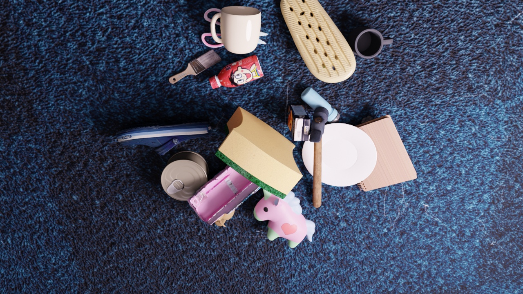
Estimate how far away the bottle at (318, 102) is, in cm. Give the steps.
Edges: (303, 90), (336, 120)
Actual size across the line of sight ≈ 12.3 cm
Apparent size = √((336 − 303)² + (120 − 90)²) = 45 px
Focal length ≈ 370 px
Depth = focal length × actual size ÷ apparent size = 370 × 12.3 ÷ 45 = 101.1 cm
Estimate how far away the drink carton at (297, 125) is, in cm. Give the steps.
Edges: (299, 105), (299, 141)
Actual size across the line of sight ≈ 9.5 cm
Apparent size = 141 − 105 = 36 px
Depth = focal length × actual size ÷ apparent size = 370 × 9.5 ÷ 36 = 97.6 cm
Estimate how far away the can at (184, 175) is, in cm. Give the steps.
Edges: (184, 151), (184, 201)
Actual size across the line of sight ≈ 14.3 cm
Apparent size = 201 − 151 = 50 px
Depth = focal length × actual size ÷ apparent size = 370 × 14.3 ÷ 50 = 105.8 cm
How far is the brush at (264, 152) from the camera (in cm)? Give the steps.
Edges: (227, 122), (302, 176)
Actual size across the line of sight ≈ 23.5 cm
Apparent size = √((302 − 227)² + (176 − 122)²) = 92 px
Depth = focal length × actual size ÷ apparent size = 370 × 23.5 ÷ 92 = 94.5 cm
